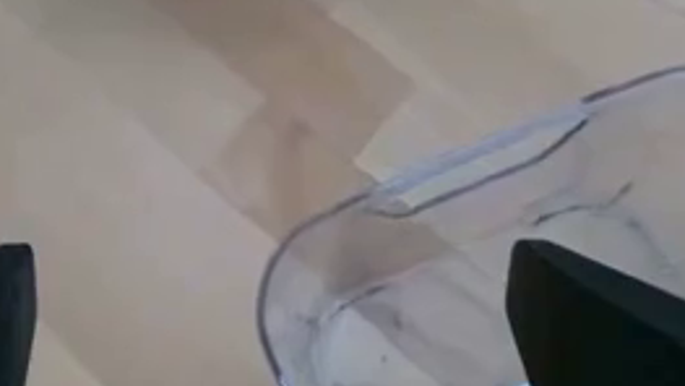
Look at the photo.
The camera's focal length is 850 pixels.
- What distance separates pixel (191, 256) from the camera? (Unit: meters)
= 0.361
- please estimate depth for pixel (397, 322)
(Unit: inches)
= 14.0
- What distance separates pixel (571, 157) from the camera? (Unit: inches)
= 14.7
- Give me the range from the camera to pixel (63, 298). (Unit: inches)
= 14.0
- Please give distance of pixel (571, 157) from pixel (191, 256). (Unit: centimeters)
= 16.5
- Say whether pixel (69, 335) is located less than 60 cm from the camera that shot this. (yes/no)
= Yes.
